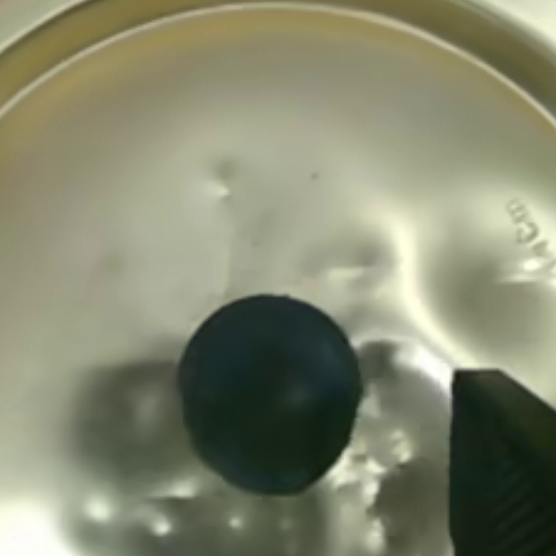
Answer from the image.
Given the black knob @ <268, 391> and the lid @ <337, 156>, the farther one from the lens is the lid.
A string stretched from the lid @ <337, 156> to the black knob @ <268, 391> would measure 0.05 meters.
